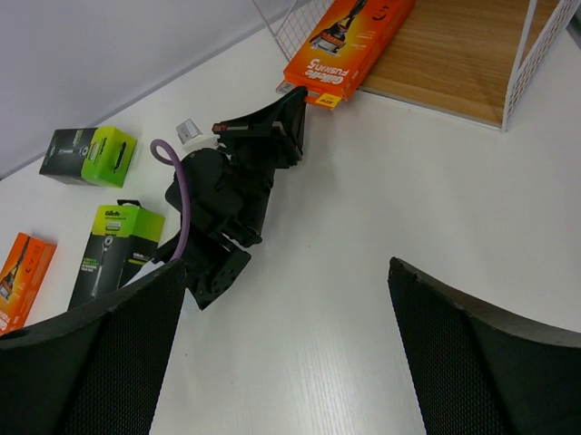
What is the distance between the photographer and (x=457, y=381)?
0.089m

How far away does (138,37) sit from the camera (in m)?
0.616

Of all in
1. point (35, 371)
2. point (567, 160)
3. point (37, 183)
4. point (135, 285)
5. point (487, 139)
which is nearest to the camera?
point (35, 371)

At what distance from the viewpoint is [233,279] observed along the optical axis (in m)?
0.406

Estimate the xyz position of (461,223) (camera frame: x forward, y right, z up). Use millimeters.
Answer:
(382, 187, -5)

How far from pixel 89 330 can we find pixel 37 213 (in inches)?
32.41

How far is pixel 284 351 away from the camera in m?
0.427

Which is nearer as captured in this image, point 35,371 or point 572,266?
point 35,371

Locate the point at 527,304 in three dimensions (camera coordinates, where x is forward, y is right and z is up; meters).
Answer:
(0.336, 0.229, -0.083)

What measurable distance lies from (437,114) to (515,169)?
4.36 inches

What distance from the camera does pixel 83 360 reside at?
0.251ft

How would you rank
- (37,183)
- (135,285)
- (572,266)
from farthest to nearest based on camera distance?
(37,183) → (572,266) → (135,285)

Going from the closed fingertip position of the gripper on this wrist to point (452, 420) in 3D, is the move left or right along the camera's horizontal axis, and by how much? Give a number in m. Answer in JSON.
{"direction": "right", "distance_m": 0.045}

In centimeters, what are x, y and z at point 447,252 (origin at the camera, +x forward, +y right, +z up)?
(38.0, 17.0, -3.7)

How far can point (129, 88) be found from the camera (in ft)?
2.337

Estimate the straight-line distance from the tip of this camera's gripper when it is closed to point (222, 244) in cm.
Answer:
24.5

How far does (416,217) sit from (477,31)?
0.241 meters

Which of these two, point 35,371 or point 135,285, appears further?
point 135,285

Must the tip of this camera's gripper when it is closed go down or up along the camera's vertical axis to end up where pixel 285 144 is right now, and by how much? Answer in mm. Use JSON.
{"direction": "up", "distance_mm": 110}

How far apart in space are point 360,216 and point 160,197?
0.346 m

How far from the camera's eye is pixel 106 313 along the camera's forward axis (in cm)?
9.0

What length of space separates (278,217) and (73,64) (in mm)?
495

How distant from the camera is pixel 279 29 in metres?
0.585

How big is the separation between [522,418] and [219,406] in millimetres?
445

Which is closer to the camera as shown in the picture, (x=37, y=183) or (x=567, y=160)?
(x=567, y=160)

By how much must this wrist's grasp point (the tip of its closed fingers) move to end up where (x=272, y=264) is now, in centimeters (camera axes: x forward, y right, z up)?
(31.8, -1.9, -4.0)

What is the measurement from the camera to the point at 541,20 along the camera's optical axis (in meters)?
0.393
